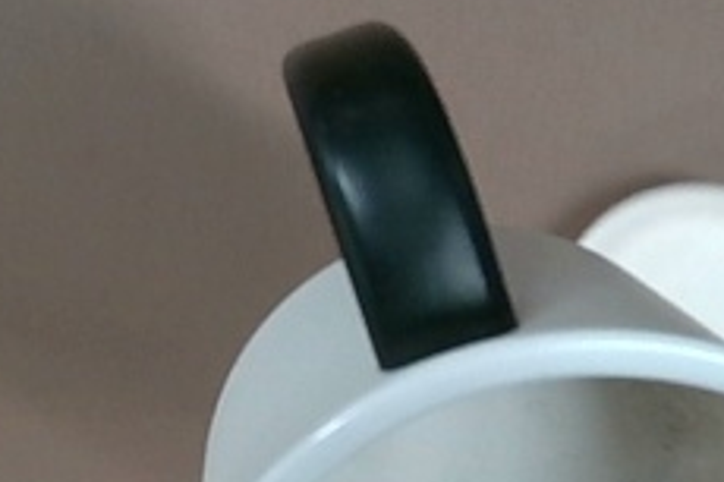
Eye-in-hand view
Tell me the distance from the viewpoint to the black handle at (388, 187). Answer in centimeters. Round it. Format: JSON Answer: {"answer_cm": 13}
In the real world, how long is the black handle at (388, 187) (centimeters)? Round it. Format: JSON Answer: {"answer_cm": 4}
